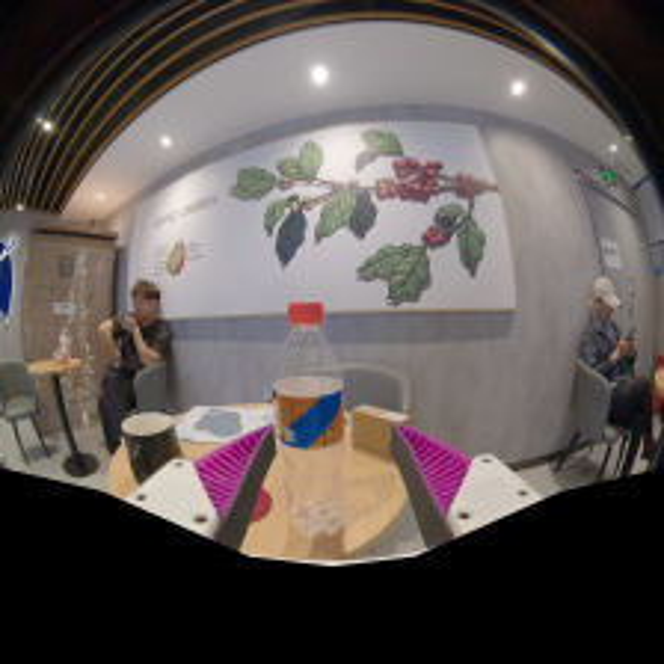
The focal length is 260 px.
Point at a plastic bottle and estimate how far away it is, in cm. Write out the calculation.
Position in the image: (306, 377)
Endpoints: (277, 419), (342, 419)
Apparent span = 342 - 277 = 65 px
Actual span ~ 5.5 cm
Depth = focal length * actual span / apparent span = 260 * 5.5 / 65 = 22.0 cm
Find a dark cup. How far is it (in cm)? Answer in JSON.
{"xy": [149, 440], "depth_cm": 25.2}
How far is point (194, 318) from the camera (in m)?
1.686
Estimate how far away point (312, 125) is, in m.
1.344
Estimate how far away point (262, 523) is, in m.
0.231
